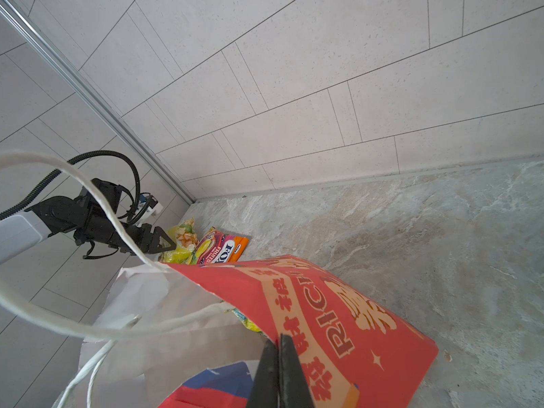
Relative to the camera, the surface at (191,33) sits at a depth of 18.4 inches.
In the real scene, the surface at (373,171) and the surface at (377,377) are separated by 18.3 inches, point to point.
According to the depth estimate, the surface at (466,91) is 14.0 inches from the camera.
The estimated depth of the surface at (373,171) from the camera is 20.4 inches.
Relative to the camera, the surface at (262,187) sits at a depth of 28.1 inches.
